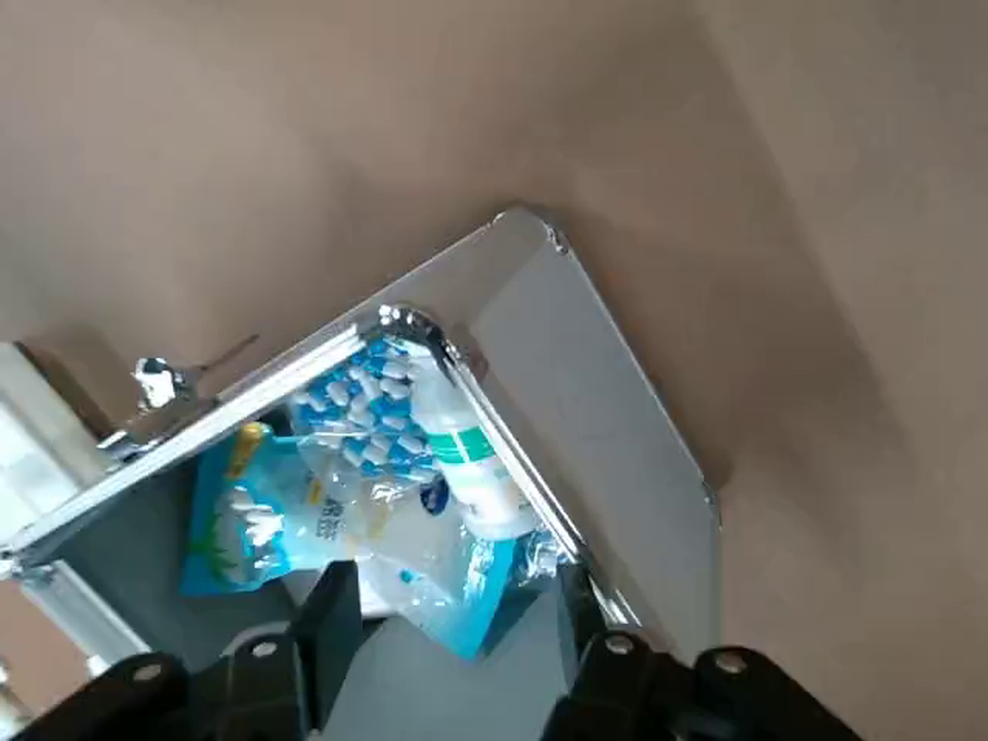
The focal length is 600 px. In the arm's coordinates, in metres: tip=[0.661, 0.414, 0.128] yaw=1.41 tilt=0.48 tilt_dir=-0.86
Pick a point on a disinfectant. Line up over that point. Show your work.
Disinfectant: at (471, 463)
Spot straight below the gripper: (567, 372)
Offset right in the image ≈ -0.024 m
Offset up in the image ≈ -0.015 m
Image right, in the arm's axes = (cos(yaw), sin(yaw)) = (cos(1.41), sin(1.41)) = (0.160, 0.987)
Image up, in the arm's axes = (-sin(yaw), cos(yaw)) = (-0.987, 0.160)
Move = offset right × image right + offset up × image up = -0.024 × (0.160, 0.987) + (-0.015) × (-0.987, 0.160) = (0.011, -0.026) m
Goal = tip + move = (0.661, 0.414) + (0.011, -0.026) = (0.672, 0.388) m
Length of the move = √(0.011² + (-0.026)²) = 0.028 m
Lined up before moving (within 0.02 m)? 0.028 ≥ 0.02, so no
